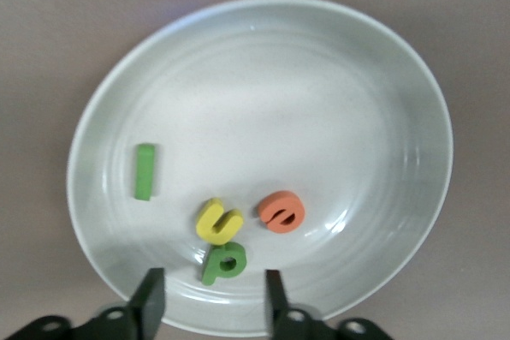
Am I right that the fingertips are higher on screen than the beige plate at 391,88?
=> No.
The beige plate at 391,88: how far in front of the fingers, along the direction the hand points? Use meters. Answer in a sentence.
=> The forward distance from the fingertips along the approach axis to the beige plate at 391,88 is 0.012 meters.
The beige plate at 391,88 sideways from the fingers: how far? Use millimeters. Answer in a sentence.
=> The arm's lateral step to align the jaws with the beige plate at 391,88 is 88 millimeters right.
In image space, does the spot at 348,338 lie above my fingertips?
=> No.
